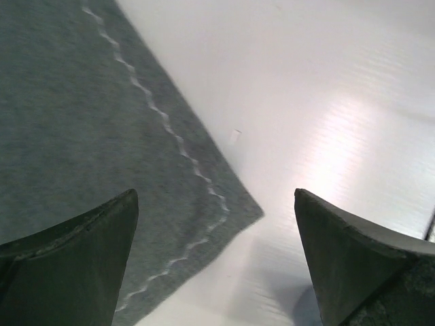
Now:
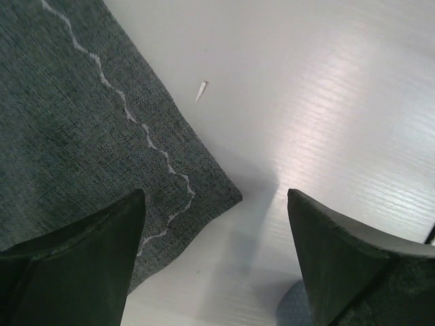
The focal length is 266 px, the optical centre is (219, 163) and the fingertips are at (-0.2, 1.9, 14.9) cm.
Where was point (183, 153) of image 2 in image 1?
[221, 179]
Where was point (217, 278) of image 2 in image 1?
[244, 280]
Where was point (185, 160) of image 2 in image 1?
[222, 185]
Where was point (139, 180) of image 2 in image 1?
[188, 199]
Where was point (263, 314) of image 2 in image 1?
[282, 314]
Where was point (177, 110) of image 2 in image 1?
[218, 149]
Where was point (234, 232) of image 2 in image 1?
[258, 242]
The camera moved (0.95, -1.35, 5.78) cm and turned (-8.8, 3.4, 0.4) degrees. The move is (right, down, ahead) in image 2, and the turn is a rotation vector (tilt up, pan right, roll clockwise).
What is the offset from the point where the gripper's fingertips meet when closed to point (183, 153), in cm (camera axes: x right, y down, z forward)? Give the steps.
In image 1: (221, 179)
Lens distortion: small
With the camera's turn undone = (221, 179) rotated by (8.8, -3.4, -0.4) degrees = (205, 138)
Shift in x = 205 - 183 = 22 px
Pixels from centre = 205 - 219 = -14 px
Depth = (focal length * move right - pixels from centre * move ahead) / shift = (266 * 0.95 - (-14) * 5.78) / 22 = (252.7 - (-80.92)) / 22 = 333.62 / 22 = 15.2 cm
Right of the camera = (x - centre x) * depth / focal length = (183 - 219) * 15.2 / 266 = -2.1 cm
Down from the camera = (y - centre y) * depth / focal length = (153 - 163) * 15.2 / 266 = -0.6 cm
From the fingertips = (right, down, depth) - fingertips = (-2.1, -0.6, 15.2) - (-0.2, 1.9, 14.9) = (-1.9, -2.5, 0.3) cm
Between the fingers? no
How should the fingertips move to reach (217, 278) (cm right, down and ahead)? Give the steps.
In image 1: (244, 280)
Lens distortion: small
With the camera's turn undone = (244, 280) rotated by (8.8, -3.4, -0.4) degrees = (228, 234)
Shift in y = 234 - 278 = -44 px
Pixels from centre = 234 - 163 = 71 px
Depth = (focal length * move down - pixels from centre * move ahead) / shift = (266 * (-1.35) - 71 * 5.78) / (-44) = (-359.1 - 410.38) / (-44) = -769.48 / (-44) = 17.5 cm
Right of the camera = (x - centre x) * depth / focal length = (217 - 219) * 17.5 / 266 = -0.1 cm
Down from the camera = (y - centre y) * depth / focal length = (278 - 163) * 17.5 / 266 = 7.6 cm
From the fingertips = (right, down, depth) - fingertips = (-0.1, 7.6, 17.5) - (-0.2, 1.9, 14.9) = (0.1, 5.7, 2.6) cm
Between the fingers? no
